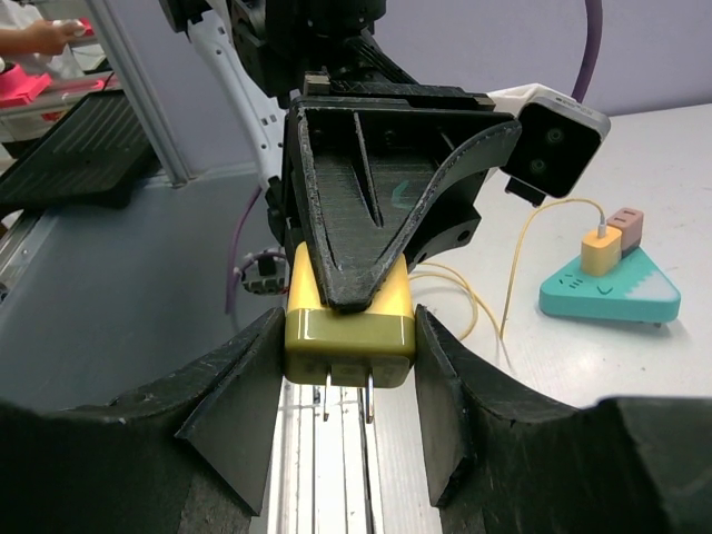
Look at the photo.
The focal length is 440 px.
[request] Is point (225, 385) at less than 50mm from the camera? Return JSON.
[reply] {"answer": false}
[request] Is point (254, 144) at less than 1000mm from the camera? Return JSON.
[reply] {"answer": true}
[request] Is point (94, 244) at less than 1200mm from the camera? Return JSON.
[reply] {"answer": true}
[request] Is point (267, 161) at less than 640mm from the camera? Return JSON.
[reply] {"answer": true}
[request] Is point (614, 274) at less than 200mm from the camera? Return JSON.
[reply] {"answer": false}
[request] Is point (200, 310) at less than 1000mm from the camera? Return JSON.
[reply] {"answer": true}
